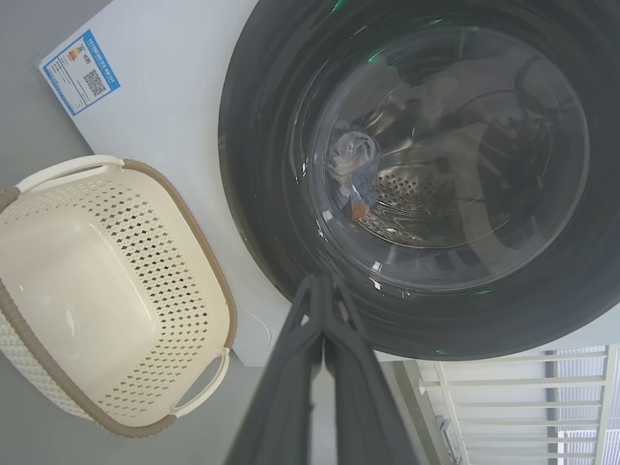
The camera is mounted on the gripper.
[INFO] range to the surface at column 92, row 232: 18.2 inches
[INFO] less depth (the surface at column 283, row 22 vs the surface at column 170, row 116): the surface at column 283, row 22
[INFO] farthest of the surface at column 473, row 180 and the surface at column 72, row 237: the surface at column 72, row 237
